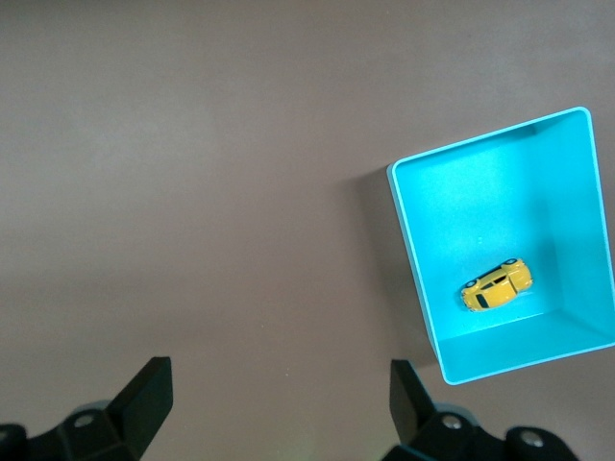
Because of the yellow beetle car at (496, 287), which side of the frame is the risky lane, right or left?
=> Right.
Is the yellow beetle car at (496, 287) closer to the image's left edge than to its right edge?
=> No.
